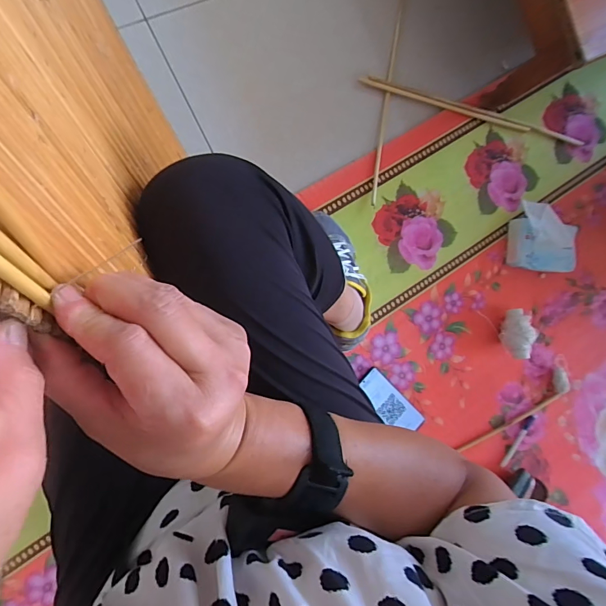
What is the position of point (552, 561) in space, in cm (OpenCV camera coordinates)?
(14.4, 15.0, 23.0)

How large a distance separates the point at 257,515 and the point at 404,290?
615mm

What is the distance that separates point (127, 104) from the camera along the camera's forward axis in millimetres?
388

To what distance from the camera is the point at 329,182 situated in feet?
2.45

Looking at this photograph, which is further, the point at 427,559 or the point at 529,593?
the point at 427,559

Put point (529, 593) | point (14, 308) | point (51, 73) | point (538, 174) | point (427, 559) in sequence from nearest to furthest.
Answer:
point (14, 308) → point (529, 593) → point (51, 73) → point (427, 559) → point (538, 174)

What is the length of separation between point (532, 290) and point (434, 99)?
0.48 meters

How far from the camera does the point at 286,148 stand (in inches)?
29.28

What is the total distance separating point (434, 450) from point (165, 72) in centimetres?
71.9

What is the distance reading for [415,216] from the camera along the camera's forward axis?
79.4 centimetres

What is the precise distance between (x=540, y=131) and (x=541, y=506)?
77.9 centimetres

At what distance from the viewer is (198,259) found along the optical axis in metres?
0.32

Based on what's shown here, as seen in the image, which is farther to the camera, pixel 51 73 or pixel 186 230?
pixel 186 230

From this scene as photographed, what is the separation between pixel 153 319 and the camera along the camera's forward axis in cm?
16.8

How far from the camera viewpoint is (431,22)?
2.548ft

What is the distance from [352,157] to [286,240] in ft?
1.54

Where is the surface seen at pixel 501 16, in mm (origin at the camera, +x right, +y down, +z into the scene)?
(385, -557, 772)

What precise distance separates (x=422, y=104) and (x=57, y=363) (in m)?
0.80

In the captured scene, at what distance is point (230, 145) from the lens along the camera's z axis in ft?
2.35

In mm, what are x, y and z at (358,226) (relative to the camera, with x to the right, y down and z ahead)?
(107, -147, 769)

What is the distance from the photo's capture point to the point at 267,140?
0.74m

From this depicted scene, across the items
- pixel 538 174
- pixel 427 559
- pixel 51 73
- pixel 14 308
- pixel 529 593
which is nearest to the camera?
pixel 14 308
